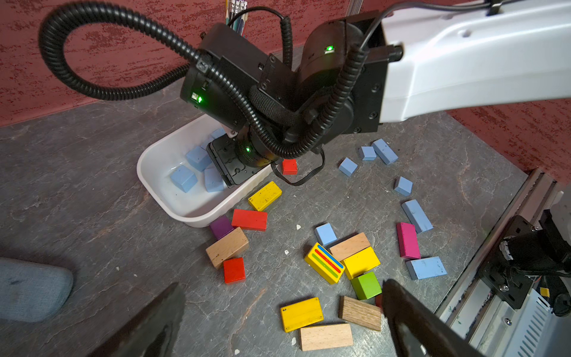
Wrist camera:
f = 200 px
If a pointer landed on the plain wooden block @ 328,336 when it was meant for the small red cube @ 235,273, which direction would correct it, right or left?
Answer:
left
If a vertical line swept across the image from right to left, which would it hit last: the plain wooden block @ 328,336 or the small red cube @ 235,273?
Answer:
the small red cube
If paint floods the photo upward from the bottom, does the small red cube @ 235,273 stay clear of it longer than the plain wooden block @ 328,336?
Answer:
yes
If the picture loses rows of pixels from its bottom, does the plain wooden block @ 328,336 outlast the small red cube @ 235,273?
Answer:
no
